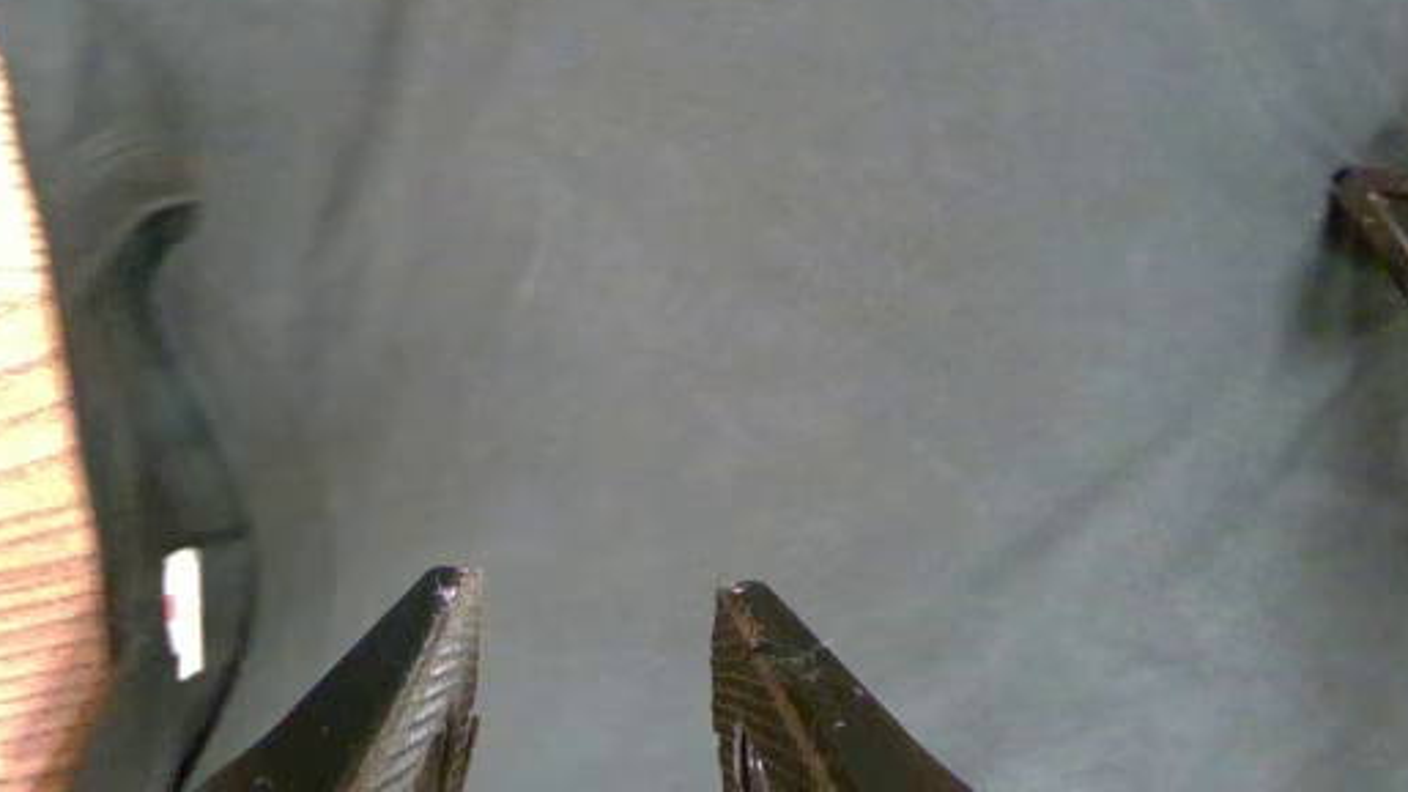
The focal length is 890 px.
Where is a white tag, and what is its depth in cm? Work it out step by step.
Pixel: (182, 574)
Edges: (182, 549), (182, 678)
Apparent span = 678 - 549 = 129 px
True span: about 3.5 cm
Distance from the camera = focal length * true span / apparent span = 890 * 3.5 / 129 = 24.1 cm
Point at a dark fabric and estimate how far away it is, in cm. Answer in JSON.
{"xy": [683, 174], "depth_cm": 28.6}
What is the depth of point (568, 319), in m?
0.274
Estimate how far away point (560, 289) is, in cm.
27.3
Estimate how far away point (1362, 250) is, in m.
0.398
